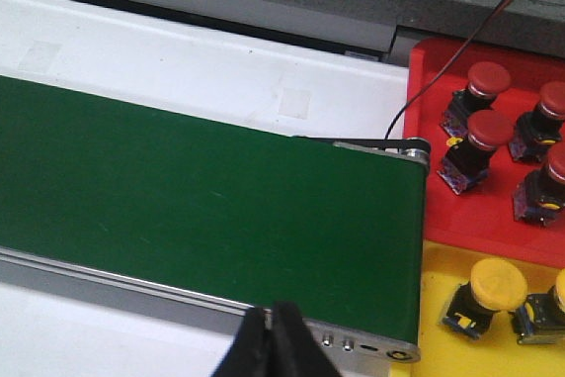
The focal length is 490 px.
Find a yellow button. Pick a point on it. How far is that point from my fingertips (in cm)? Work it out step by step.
Where the fingertips would meet: pixel (279, 343), depth ≈ 11.7 cm
Yellow button: pixel (498, 283), depth ≈ 32.8 cm
Ahead = object depth − fingertip depth = 32.8 − 11.7 = 21.1 cm
Right of the fingertips ≈ 15.2 cm
Down from the fingertips ≈ 1.7 cm
Straight-line distance = √(ahead² + right² + down²) = √(21.1² + 15.2² + 1.7²) = 26.1 cm
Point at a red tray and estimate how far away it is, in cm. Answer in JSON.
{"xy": [475, 221], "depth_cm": 44.4}
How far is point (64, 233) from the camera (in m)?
0.340
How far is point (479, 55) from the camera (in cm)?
51.0
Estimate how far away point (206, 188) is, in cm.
36.7
